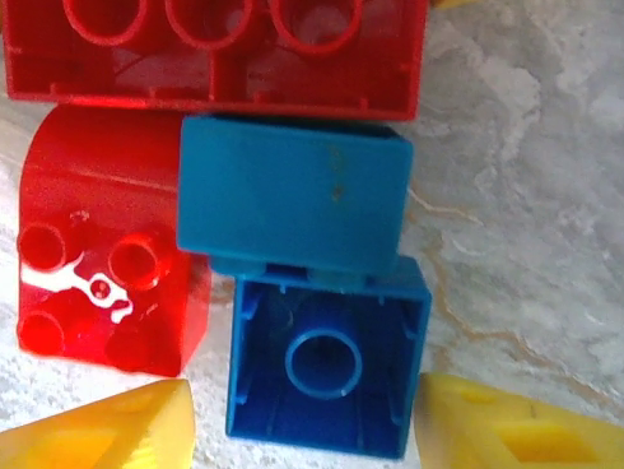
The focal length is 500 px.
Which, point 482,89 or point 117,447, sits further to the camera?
point 482,89

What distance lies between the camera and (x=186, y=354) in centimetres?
9.6

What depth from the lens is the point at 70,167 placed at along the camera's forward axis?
83mm

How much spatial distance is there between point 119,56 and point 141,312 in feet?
0.16

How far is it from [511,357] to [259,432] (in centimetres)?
5.6

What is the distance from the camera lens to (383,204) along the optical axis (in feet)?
0.22

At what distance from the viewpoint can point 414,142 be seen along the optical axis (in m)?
0.10

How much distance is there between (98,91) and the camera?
9.5cm

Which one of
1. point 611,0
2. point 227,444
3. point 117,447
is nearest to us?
point 117,447

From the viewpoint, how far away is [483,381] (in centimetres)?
10.9

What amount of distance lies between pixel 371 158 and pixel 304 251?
1.6 cm

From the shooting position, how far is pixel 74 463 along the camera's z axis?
73 millimetres

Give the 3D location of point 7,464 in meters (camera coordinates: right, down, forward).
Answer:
(-0.038, 0.029, 0.062)

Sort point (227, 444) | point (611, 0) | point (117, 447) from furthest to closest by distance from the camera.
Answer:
point (227, 444) → point (611, 0) → point (117, 447)

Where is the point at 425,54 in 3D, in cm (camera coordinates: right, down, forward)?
(2.1, -3.4, 9.2)

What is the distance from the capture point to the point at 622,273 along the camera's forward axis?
101mm

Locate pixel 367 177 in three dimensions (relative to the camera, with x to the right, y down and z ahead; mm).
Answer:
(7, -8, 67)

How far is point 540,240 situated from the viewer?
0.10 m

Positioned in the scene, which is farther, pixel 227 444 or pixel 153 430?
pixel 227 444

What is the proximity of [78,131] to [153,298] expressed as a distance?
32mm

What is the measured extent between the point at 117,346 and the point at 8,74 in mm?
50

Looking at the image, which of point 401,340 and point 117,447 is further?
point 401,340

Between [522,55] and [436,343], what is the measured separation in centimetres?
6.0
